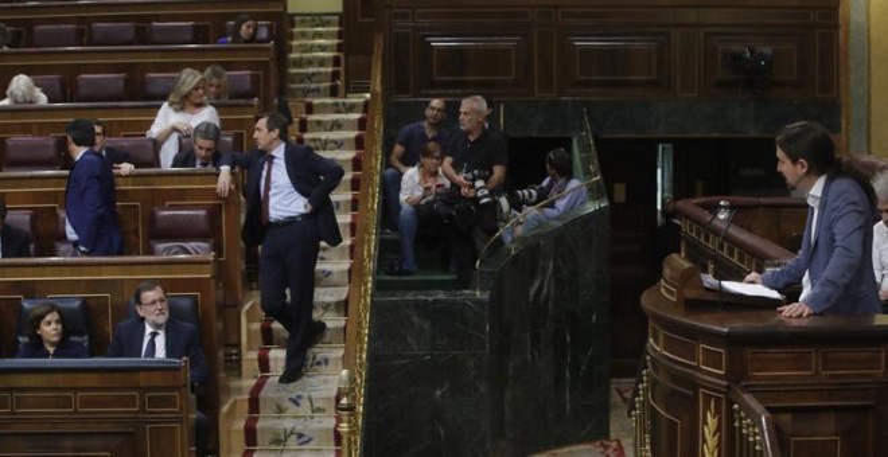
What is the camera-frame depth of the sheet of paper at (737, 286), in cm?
410.9
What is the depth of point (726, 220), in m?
4.816
